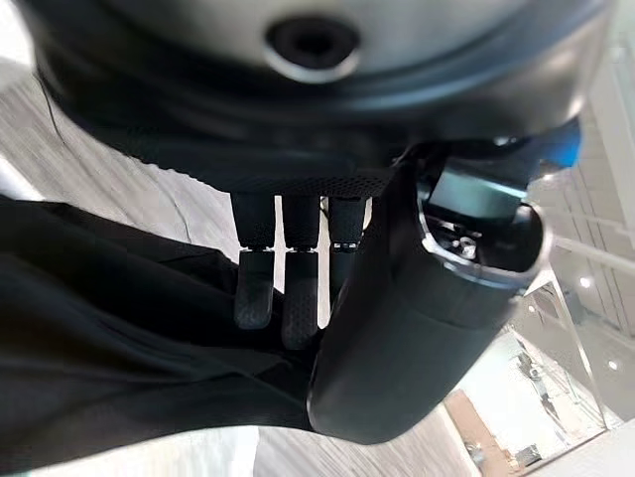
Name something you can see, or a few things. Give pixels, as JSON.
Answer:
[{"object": "black garment", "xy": [120, 329]}]

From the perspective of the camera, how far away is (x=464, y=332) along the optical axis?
0.065 m

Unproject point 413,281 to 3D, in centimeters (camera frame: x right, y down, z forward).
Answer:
(1.7, 0.7, 6.2)

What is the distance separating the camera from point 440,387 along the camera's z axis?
74mm

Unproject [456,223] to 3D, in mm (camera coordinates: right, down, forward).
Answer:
(26, -6, 62)

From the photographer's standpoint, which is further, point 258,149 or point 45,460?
point 45,460

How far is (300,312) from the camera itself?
128 millimetres

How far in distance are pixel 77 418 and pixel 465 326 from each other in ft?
0.509

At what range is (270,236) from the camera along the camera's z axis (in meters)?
0.130

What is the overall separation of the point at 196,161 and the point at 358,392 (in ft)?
0.226

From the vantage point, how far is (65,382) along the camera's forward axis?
0.395ft

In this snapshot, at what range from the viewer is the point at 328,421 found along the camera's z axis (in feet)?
0.294

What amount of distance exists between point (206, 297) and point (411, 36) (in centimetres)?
12.4

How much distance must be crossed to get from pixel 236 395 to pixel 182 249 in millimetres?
80

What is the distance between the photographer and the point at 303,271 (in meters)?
0.134

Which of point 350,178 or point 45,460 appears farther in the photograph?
point 45,460

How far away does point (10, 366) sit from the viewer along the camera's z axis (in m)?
0.115

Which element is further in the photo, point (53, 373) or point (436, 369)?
point (53, 373)
